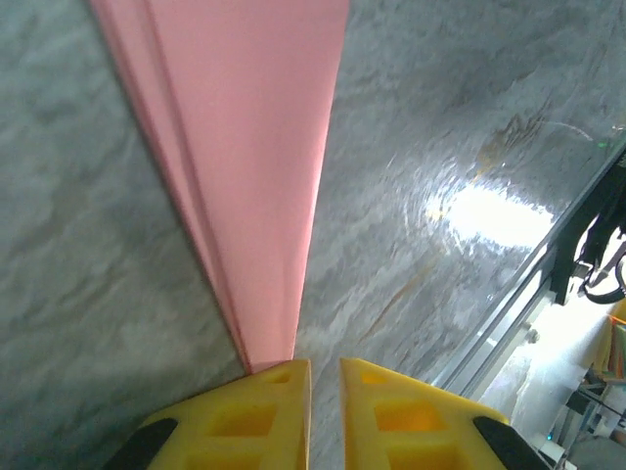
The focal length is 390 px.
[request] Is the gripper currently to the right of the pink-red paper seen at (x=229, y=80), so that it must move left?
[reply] yes
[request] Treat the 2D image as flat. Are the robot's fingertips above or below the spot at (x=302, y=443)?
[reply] above
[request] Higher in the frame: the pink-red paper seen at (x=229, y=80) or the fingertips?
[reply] the pink-red paper seen at (x=229, y=80)
